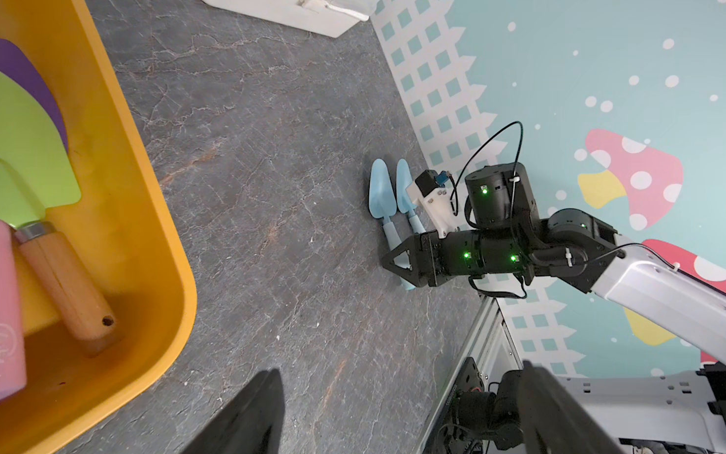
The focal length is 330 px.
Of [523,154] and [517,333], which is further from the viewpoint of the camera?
[517,333]

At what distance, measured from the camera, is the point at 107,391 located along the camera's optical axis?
0.21 meters

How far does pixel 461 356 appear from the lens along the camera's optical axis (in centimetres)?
62.1

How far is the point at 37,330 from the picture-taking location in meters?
0.24

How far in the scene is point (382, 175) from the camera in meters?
0.54

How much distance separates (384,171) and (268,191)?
21.4cm

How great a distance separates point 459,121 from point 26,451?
28.94 inches

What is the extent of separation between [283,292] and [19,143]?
0.23m

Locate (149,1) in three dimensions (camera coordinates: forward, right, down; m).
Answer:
(0.343, -0.214, -0.214)

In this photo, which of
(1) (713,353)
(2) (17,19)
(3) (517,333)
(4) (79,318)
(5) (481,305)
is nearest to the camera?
(4) (79,318)

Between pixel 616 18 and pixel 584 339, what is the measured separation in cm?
60.8

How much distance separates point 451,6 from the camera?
65.5cm

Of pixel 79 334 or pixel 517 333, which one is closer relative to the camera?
pixel 79 334

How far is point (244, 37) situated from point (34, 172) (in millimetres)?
267

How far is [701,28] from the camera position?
449 mm

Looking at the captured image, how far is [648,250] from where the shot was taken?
329mm

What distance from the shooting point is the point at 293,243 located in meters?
0.41

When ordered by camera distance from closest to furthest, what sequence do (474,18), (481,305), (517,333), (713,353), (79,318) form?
(79,318) < (713,353) < (474,18) < (481,305) < (517,333)

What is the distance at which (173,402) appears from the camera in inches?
11.28

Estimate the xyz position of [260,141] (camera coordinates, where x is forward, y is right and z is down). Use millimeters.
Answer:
(404, -120, -97)

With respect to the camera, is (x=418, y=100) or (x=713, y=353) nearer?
(x=713, y=353)

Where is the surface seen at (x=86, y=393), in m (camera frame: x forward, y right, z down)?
(0.217, -0.159, 0.090)

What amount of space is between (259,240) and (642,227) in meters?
0.67
